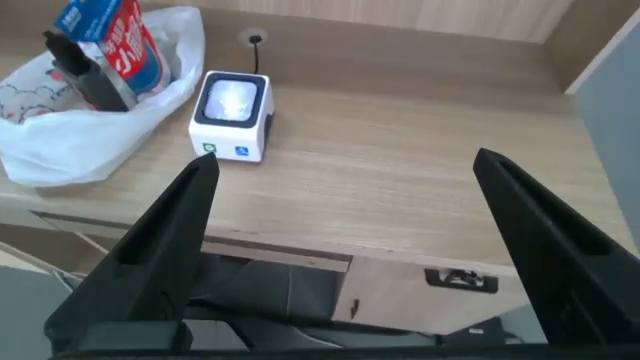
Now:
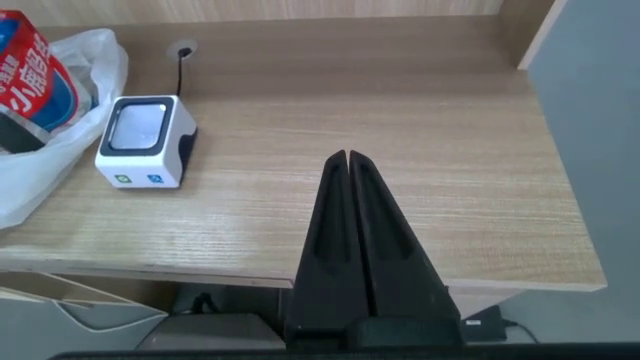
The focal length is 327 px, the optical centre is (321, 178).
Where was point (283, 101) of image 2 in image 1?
[354, 96]
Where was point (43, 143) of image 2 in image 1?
[128, 106]
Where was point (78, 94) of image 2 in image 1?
[162, 65]
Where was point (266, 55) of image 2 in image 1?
[335, 52]
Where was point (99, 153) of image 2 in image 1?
[193, 120]
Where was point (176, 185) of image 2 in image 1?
[258, 160]
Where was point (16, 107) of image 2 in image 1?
[118, 68]
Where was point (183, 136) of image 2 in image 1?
[267, 115]
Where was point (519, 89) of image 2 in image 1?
[567, 111]
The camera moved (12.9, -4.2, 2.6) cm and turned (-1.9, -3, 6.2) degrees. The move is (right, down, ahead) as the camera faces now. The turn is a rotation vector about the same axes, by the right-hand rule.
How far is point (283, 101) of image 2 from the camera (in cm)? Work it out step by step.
Same point in image 1: (354, 96)
Lens distortion: small
Without the rotation = (354, 96) rotated by (1.9, 3, -6.2) degrees = (362, 80)
Shift in x = 362 − 283 = 79 px
Pixels from centre = 362 − 321 = 41 px
Depth = (focal length × move right − pixels from centre × move ahead) / shift = (327 × 12.9 − 41 × 2.6) / 79 = (4218.3 − 106.6) / 79 = 4111.7 / 79 = 52.0 cm
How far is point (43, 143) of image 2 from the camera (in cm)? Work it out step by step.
Same point in image 1: (128, 106)
Lens distortion: small
Without the rotation = (128, 106) rotated by (1.9, 3, -6.2) degrees = (142, 117)
Shift in x = 142 − 43 = 99 px
Pixels from centre = 142 − 321 = -179 px
Depth = (focal length × move right − pixels from centre × move ahead) / shift = (327 × 12.9 − (-179) × 2.6) / 99 = (4218.3 − (-465.4)) / 99 = 4683.7 / 99 = 47.3 cm
